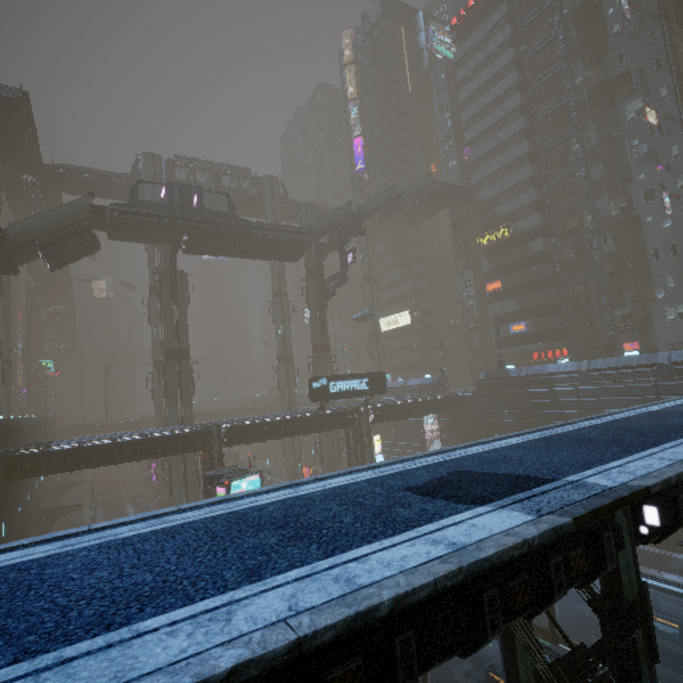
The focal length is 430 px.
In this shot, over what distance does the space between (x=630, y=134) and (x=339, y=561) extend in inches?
2100

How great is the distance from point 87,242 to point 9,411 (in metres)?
36.1

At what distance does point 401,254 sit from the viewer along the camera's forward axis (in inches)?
2882

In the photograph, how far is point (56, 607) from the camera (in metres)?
3.93

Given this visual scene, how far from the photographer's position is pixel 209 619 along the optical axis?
3.38 meters

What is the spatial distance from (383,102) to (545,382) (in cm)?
6334

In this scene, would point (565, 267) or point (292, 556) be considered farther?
point (565, 267)

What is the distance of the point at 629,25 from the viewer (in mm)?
42039

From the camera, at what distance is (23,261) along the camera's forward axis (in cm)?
3557

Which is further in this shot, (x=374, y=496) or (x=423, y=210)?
(x=423, y=210)

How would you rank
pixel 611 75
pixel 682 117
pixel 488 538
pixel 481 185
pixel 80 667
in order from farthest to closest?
pixel 481 185, pixel 611 75, pixel 682 117, pixel 488 538, pixel 80 667

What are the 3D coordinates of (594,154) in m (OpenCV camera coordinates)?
(27.73, -20.37, 45.27)

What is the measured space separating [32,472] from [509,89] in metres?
61.0

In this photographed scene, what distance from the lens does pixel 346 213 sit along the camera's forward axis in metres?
47.6

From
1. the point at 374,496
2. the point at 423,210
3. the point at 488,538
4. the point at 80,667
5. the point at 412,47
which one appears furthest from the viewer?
the point at 412,47

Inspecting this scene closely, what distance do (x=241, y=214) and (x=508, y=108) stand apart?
39.1m

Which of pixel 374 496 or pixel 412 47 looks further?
pixel 412 47

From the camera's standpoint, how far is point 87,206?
3510 centimetres

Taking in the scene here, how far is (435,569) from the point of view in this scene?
12.3ft

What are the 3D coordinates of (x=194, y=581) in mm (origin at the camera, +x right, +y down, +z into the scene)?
(-1397, 2303, 4148)

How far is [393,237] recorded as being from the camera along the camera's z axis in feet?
246

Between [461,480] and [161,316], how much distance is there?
166 feet

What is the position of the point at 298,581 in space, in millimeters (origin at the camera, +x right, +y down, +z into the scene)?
(-381, 2177, 3884)
